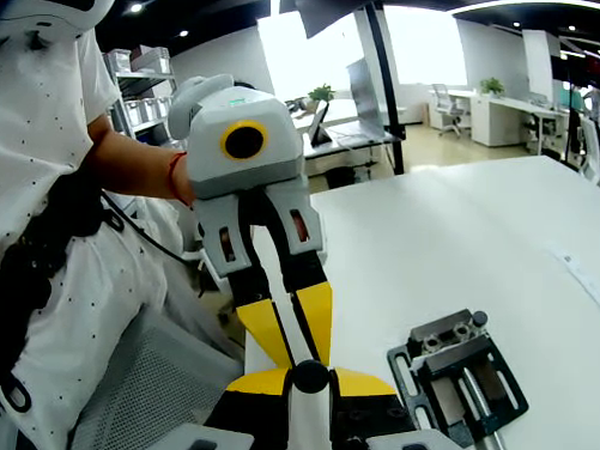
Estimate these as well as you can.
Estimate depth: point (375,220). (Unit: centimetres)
Estimated at 52.6 centimetres.
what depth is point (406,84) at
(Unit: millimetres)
It's about 3843 millimetres away.
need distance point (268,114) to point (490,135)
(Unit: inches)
144.5 inches
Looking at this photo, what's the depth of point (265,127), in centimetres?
Somewhere near 13.6 centimetres.
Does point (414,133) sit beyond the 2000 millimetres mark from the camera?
yes
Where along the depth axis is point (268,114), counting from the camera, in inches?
5.2 inches, roughly.
